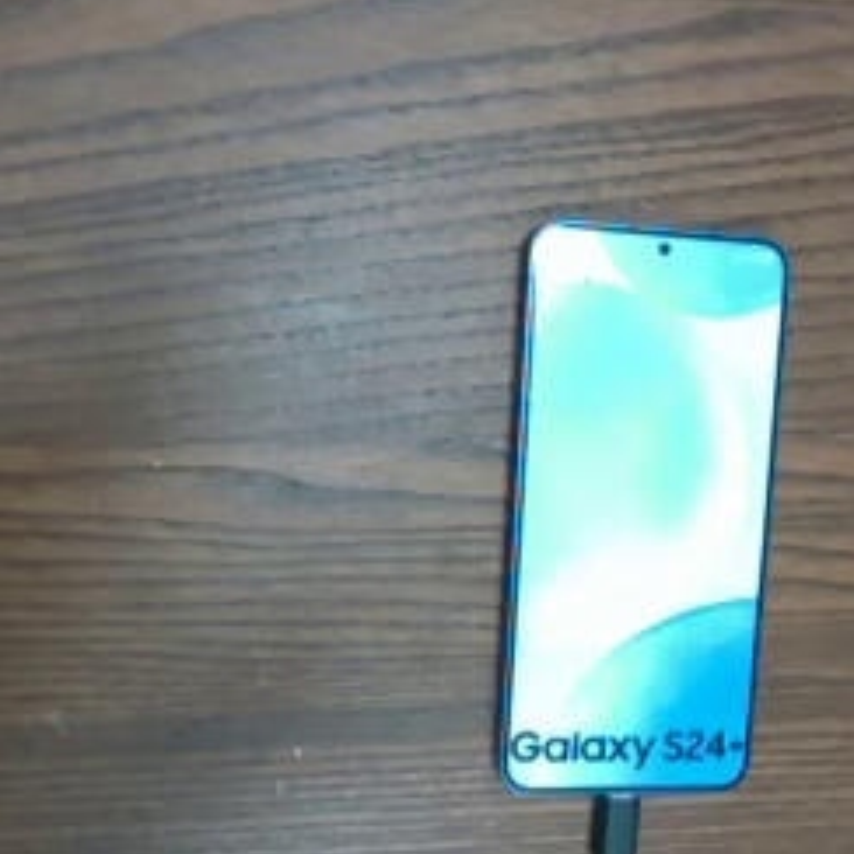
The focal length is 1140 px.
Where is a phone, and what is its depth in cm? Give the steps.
Position in the image: (656, 299)
Opposite edges: (619, 792), (662, 227)
Apparent size = √((662 - 619)² + (792 - 227)²) = 567 px
Physical size ≈ 15.8 cm
Depth = focal length × physical size / apparent size = 1140 × 15.8 / 567 = 31.8 cm
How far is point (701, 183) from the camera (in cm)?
31.8
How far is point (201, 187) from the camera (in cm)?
29.3
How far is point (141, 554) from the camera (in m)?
0.30
